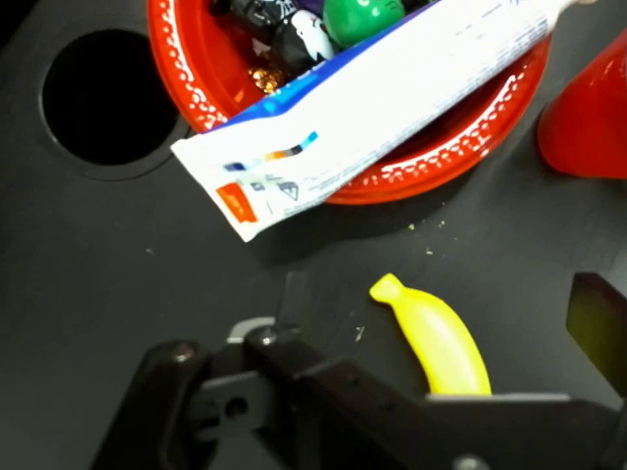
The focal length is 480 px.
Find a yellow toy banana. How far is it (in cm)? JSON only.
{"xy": [442, 340], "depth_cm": 22.9}
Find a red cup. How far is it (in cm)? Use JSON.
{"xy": [599, 131], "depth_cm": 19.2}
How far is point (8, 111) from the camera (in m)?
0.251
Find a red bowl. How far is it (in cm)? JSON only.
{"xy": [377, 187], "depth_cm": 20.7}
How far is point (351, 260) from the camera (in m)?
0.254
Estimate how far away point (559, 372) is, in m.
0.254
